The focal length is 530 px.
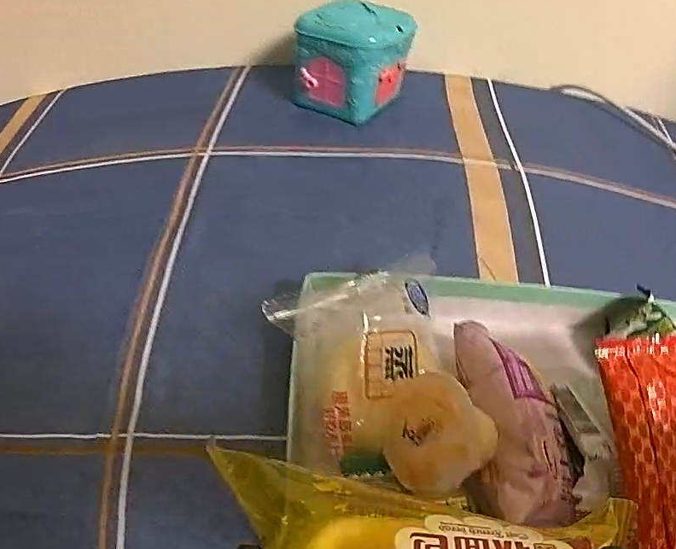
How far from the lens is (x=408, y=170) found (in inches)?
15.35

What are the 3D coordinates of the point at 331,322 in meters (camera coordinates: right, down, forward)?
(-0.003, 0.022, 0.239)

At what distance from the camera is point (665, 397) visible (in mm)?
204

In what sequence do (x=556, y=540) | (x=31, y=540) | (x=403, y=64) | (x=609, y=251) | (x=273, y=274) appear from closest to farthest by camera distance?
(x=556, y=540)
(x=31, y=540)
(x=273, y=274)
(x=609, y=251)
(x=403, y=64)

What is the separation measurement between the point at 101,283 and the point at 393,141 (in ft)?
0.80

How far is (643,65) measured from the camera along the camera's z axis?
47.7 cm

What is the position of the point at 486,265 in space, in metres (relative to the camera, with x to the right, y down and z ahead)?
(0.094, -0.007, 0.331)

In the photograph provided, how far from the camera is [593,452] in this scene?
0.671 ft

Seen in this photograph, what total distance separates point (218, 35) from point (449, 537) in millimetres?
513

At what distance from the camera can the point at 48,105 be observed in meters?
0.48

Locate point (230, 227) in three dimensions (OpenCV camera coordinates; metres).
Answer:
(-0.070, -0.033, 0.344)

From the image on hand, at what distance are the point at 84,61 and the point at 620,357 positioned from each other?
0.56m

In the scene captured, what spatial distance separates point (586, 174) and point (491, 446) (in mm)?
301

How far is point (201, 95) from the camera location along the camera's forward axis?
1.526 ft

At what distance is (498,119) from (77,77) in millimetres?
432

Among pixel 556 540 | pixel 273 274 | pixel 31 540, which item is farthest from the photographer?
pixel 273 274

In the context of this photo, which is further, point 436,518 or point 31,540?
point 31,540

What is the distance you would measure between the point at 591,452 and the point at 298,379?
0.14 metres

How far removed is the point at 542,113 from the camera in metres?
0.47

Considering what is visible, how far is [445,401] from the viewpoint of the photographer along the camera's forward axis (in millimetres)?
199

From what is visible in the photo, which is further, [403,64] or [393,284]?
[403,64]

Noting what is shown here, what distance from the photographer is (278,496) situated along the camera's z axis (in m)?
0.10

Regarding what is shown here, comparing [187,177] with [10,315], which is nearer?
[10,315]
